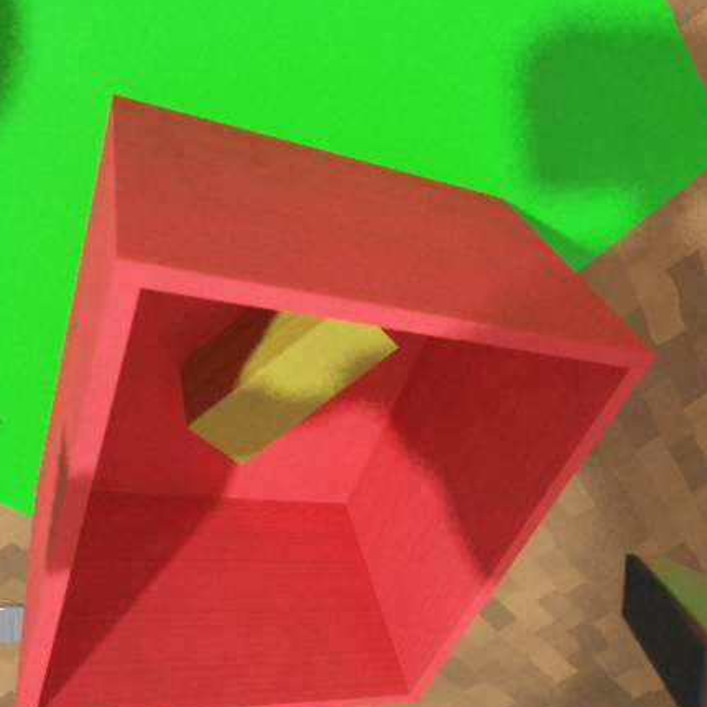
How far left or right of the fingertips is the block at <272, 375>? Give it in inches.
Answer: 0.6 in left.
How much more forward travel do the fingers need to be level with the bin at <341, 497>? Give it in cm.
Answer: 15.0 cm.
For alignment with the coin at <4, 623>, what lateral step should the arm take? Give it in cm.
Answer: 12.1 cm left.
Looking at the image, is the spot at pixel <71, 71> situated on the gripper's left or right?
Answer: Left.
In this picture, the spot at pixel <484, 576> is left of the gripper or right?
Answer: Right.
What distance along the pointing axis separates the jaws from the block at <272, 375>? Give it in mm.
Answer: 83 mm.
